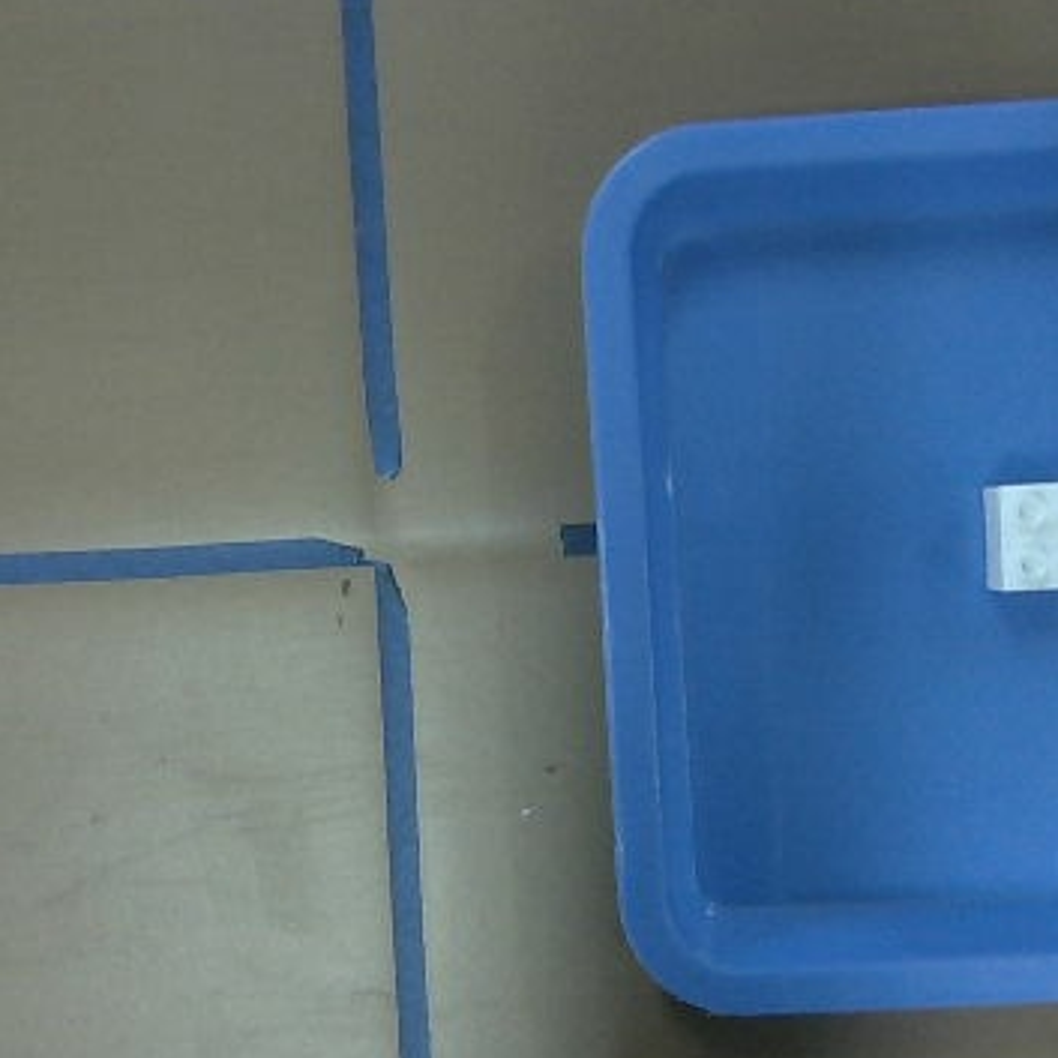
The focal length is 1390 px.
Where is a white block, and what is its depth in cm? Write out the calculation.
Location: (1041, 526)
Edges: (1043, 482), (1048, 587)
Apparent size = √((1048 - 1043)² + (587 - 482)²) = 105 px
Physical size ≈ 3.4 cm
Depth = focal length · physical size / apparent size = 1390 · 3.4 / 105 = 45.0 cm
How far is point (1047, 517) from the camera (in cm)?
44.6
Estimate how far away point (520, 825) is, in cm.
46.1
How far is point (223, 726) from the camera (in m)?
0.464
